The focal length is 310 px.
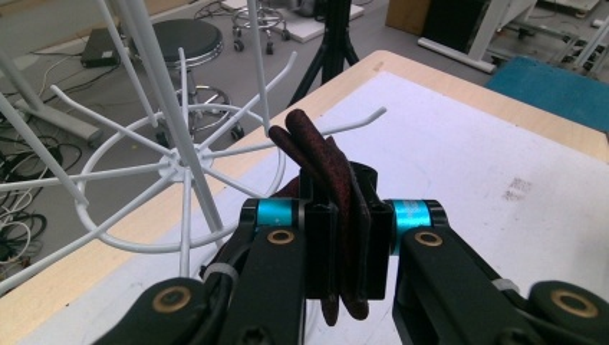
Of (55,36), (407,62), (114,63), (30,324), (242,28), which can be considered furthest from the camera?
(242,28)

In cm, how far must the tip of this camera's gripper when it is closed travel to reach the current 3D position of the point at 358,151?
35.3

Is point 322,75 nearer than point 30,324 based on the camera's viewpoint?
No

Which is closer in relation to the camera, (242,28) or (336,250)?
(336,250)

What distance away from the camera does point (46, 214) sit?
1.193m

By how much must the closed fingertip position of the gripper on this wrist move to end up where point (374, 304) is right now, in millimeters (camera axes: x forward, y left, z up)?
(199, -60, -125)

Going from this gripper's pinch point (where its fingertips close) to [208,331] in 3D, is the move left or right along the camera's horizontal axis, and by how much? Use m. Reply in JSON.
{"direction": "left", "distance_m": 0.026}

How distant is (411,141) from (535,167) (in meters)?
0.176

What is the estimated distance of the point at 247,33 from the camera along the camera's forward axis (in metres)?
2.115

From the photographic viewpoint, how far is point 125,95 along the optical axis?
1.647 metres

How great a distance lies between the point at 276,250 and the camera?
0.067 m

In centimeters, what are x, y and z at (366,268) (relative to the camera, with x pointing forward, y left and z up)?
(8.4, -1.7, -2.6)

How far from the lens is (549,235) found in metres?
0.371

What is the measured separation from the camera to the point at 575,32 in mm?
2221

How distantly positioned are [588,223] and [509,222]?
0.327 ft

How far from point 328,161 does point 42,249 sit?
4.600 feet

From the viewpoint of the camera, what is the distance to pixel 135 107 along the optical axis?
5.217 feet

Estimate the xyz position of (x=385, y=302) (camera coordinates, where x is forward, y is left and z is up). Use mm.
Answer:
(313, -81, -131)

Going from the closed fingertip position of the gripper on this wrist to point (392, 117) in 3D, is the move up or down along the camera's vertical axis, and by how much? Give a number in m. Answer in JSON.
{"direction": "up", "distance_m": 0.098}

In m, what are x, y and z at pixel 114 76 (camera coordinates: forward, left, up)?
(1.762, 1.085, 0.544)

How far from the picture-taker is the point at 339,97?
0.573m

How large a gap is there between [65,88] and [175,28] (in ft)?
3.214

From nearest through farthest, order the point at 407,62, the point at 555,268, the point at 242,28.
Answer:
1. the point at 555,268
2. the point at 407,62
3. the point at 242,28

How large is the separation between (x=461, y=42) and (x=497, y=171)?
6.066ft

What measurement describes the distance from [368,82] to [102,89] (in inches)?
65.36

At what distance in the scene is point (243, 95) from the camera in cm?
165.7

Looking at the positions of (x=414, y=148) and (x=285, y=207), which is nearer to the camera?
(x=285, y=207)
